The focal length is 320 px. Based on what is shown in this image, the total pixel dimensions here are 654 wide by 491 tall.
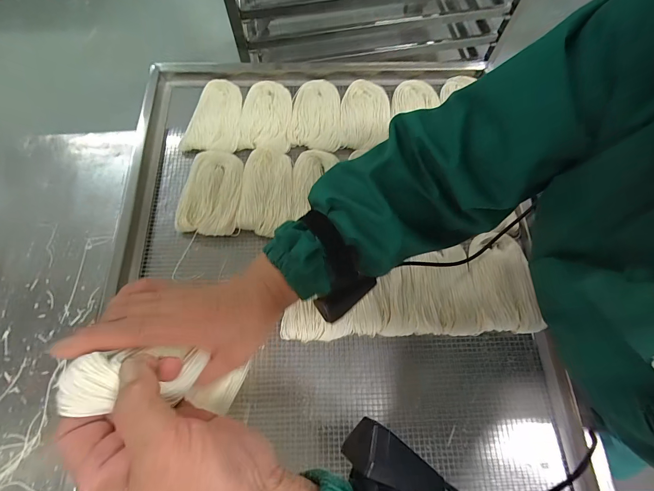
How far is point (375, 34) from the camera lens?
1.089 meters

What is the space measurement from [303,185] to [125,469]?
387 millimetres

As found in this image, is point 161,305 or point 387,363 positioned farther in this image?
point 387,363

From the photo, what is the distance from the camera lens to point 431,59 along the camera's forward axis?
3.901 feet

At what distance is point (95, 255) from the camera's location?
0.466 meters

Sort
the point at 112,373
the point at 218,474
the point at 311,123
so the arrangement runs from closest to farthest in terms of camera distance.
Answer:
the point at 218,474
the point at 112,373
the point at 311,123

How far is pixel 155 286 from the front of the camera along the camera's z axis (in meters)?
0.289

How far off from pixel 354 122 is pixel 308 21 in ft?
2.709

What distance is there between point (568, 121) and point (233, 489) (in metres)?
0.312

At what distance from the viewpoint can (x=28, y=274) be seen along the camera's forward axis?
0.455m

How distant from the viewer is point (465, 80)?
58.1 cm

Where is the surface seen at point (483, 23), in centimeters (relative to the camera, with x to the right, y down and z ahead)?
(52.4, -74.3, 108.1)

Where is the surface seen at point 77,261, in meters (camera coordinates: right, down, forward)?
(-0.359, 0.022, 0.465)

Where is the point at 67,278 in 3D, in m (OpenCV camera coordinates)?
(-0.365, 0.047, 0.455)

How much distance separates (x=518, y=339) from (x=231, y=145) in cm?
50.1

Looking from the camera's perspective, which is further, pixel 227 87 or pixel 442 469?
pixel 227 87

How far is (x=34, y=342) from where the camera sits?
0.424 m

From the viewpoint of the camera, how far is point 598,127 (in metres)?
0.226

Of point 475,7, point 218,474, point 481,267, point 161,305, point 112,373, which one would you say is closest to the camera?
point 218,474

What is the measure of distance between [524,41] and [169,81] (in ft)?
7.112

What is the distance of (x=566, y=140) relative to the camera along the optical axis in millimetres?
238

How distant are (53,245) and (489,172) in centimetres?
57.2

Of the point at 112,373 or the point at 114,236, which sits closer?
the point at 112,373
